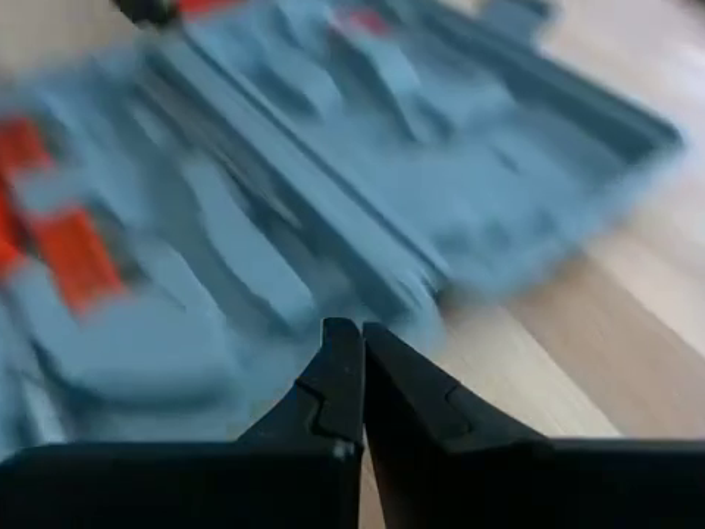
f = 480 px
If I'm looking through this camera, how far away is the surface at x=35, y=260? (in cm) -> 14.7 cm
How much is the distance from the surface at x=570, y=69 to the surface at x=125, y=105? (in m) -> 0.203 m
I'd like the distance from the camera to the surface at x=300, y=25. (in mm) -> 264 mm
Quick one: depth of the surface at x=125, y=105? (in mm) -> 211 mm
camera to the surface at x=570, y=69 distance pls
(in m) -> 0.219 m
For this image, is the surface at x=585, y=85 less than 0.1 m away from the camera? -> no
